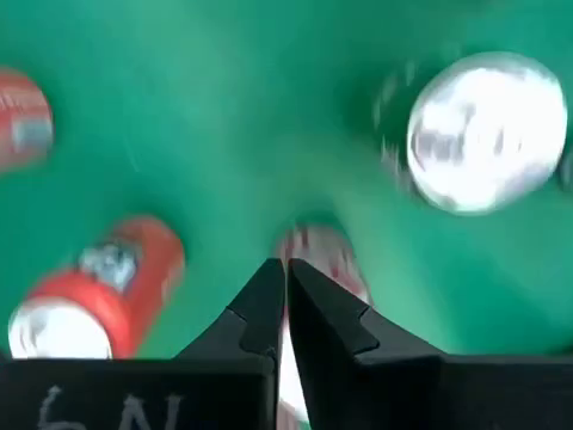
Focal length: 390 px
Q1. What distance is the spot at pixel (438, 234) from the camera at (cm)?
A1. 28.7 cm

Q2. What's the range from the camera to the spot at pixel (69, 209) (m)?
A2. 0.292 m

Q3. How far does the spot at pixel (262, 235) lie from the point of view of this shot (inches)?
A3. 11.5 in

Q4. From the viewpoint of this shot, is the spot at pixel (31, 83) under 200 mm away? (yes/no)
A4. no

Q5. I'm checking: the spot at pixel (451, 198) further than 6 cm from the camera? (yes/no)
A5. yes

